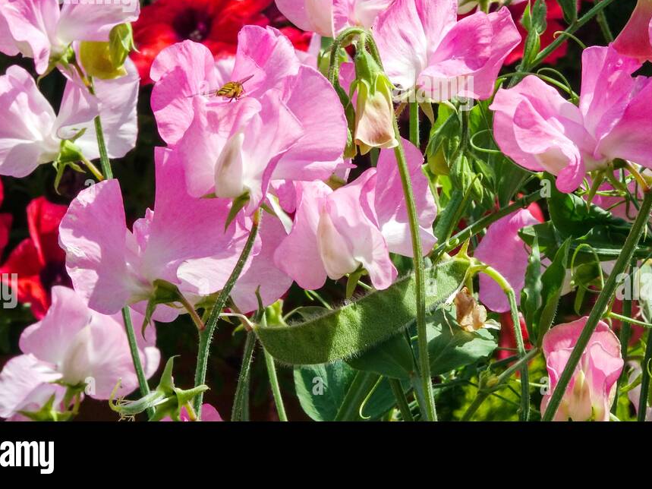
Hey, how wide's the sweet pea bud @ 373,105?
0.9 centimetres
What's the biggest dimension of the green seed pod @ 362,320?
Options: 10.4 centimetres | 2.7 centimetres | 5.3 centimetres
5.3 centimetres
Set the gripper width for the green seed pod @ 362,320: how wide is it?
1.2 centimetres
what is distance between the sweet pea bud @ 373,105 and the green seed pod @ 362,320
Options: 9.6 centimetres | 5.7 centimetres | 3.4 centimetres
5.7 centimetres
